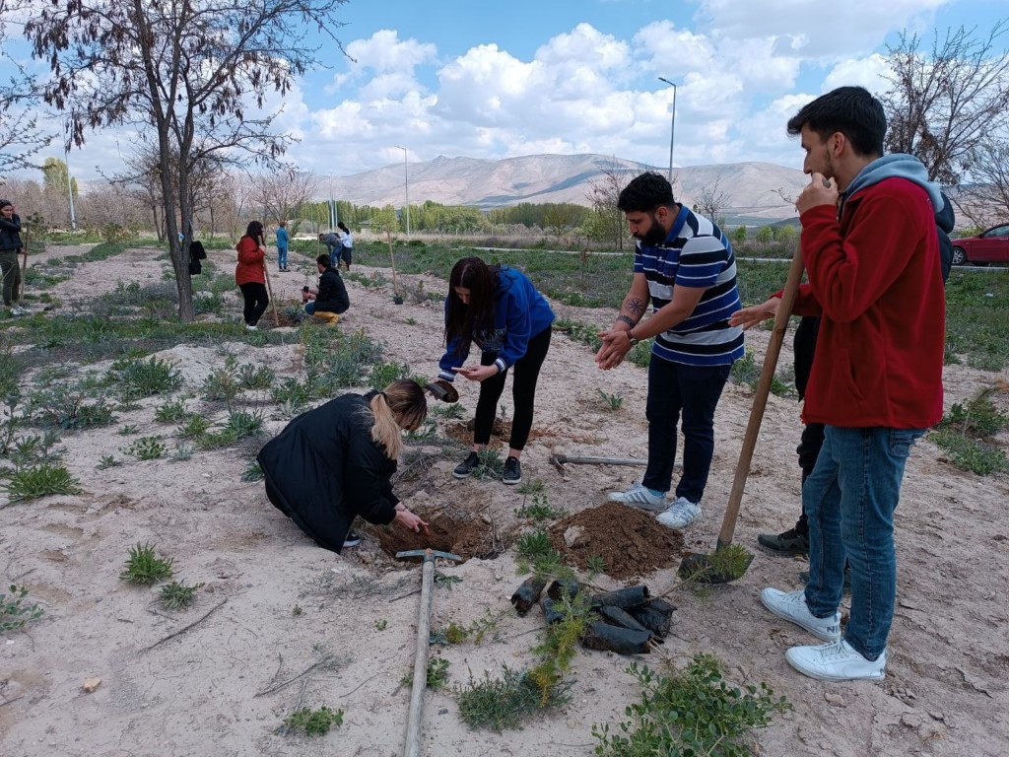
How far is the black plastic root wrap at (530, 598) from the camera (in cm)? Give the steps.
Edges: (545, 578), (515, 610)
Actual size ≈ 19.9 cm
Size in pixels = √((545 − 515)² + (610 − 578)²) = 44 px
Focal length ≈ 660 px
Depth = focal length × actual size ÷ size in pixels = 660 × 19.9 ÷ 44 = 298.5 cm
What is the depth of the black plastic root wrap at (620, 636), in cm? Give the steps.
Edges: (583, 633), (650, 645)
Actual size ≈ 27.8 cm
Size in pixels = √((650 − 583)² + (645 − 633)²) = 68 px
Depth = focal length × actual size ÷ size in pixels = 660 × 27.8 ÷ 68 = 269.8 cm
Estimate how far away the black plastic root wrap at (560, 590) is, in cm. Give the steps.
Edges: (547, 590), (580, 589)
Actual size ≈ 15.1 cm
Size in pixels = √((580 − 547)² + (590 − 589)²) = 33 px
Depth = focal length × actual size ÷ size in pixels = 660 × 15.1 ÷ 33 = 302.0 cm
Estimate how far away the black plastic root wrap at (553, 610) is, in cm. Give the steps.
Edges: (545, 597), (554, 623)
Actual size ≈ 12.0 cm
Size in pixels = √((554 − 545)² + (623 − 597)²) = 28 px
Depth = focal length × actual size ÷ size in pixels = 660 × 12.0 ÷ 28 = 282.9 cm
